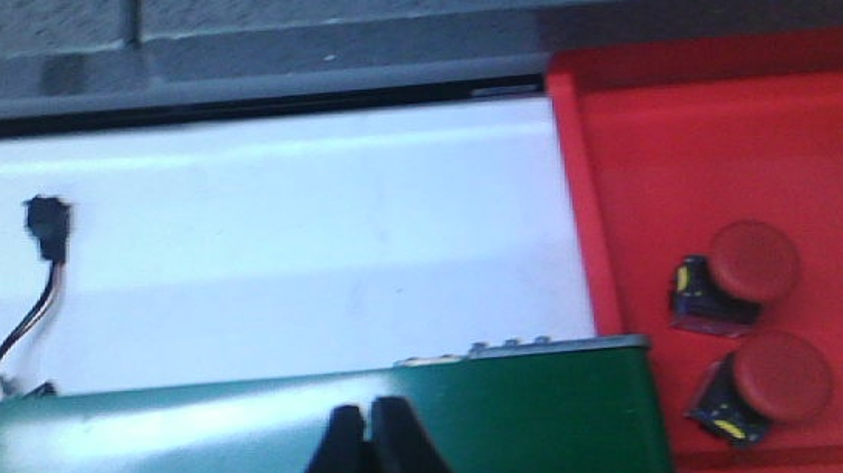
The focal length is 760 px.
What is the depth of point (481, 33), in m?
0.383
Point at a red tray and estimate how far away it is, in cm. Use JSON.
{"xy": [693, 136], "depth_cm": 43.8}
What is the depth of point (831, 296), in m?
0.403
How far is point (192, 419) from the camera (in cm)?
32.9
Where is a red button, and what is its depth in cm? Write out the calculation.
Pixel: (781, 376)
Edges: (733, 376), (831, 376)
Apparent size = 831 − 733 = 98 px
Real size ≈ 3.8 cm
Depth = focal length × real size ÷ apparent size = 760 × 3.8 ÷ 98 = 29.5 cm
